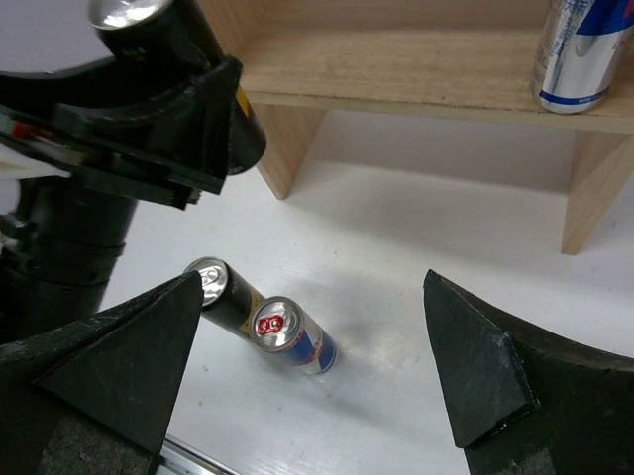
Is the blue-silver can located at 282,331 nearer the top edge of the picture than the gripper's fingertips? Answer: no
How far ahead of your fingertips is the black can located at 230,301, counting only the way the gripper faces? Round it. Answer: about 11 centimeters
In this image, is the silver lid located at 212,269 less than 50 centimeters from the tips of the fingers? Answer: yes
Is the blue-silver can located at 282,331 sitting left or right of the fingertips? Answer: left
